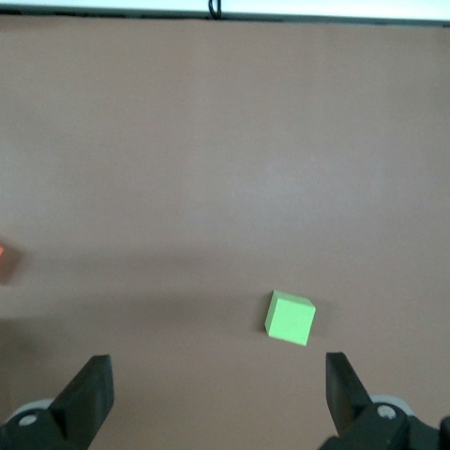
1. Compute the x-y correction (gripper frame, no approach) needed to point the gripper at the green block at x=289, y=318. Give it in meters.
0.082 m to the right, 0.123 m down
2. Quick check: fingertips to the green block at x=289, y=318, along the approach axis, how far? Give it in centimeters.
37.2 cm
